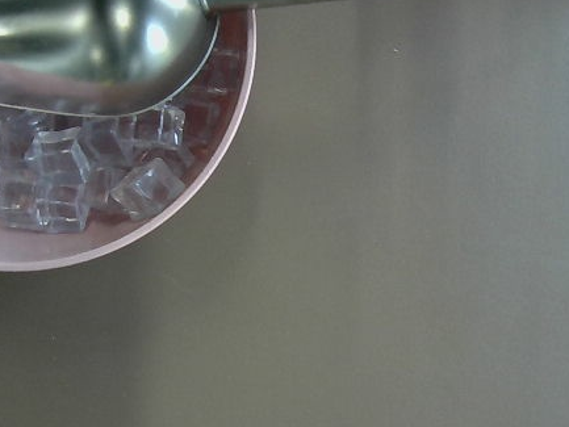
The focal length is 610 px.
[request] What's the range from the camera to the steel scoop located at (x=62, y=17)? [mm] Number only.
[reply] 249
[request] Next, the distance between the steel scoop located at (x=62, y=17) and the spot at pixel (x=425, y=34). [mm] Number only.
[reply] 207
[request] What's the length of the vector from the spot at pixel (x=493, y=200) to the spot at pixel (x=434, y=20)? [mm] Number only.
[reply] 113
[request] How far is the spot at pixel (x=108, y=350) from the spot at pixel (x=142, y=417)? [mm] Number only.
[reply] 43
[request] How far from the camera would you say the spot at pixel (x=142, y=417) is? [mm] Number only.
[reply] 349
